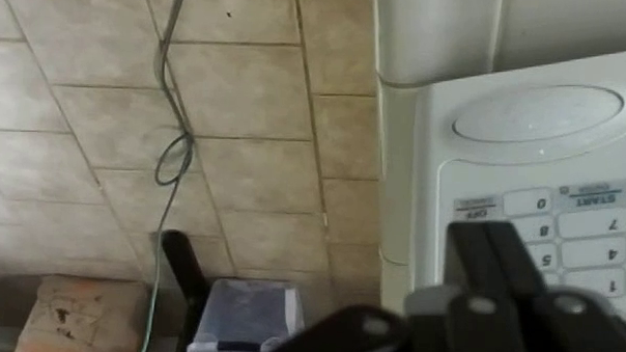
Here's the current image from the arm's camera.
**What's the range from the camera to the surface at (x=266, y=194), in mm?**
2079 millimetres

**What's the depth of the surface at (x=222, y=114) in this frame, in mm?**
1849 millimetres

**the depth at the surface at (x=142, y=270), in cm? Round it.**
248 centimetres

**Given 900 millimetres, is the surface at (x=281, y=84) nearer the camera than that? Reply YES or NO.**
NO

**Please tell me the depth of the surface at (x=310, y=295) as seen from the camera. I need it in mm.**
2489 millimetres

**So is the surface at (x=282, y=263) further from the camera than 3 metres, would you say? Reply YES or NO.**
NO

